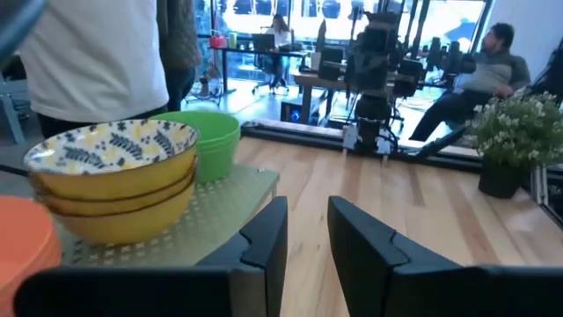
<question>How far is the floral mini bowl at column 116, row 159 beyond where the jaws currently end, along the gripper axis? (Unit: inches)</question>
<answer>roughly 5.9 in</answer>
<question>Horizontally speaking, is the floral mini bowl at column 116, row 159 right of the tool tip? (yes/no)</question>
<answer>no</answer>
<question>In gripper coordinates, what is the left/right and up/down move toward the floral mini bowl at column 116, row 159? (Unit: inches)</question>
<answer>6.5 in left / 1.3 in down</answer>
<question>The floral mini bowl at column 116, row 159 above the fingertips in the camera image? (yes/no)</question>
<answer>yes</answer>
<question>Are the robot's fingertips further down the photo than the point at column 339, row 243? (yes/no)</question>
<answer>no</answer>
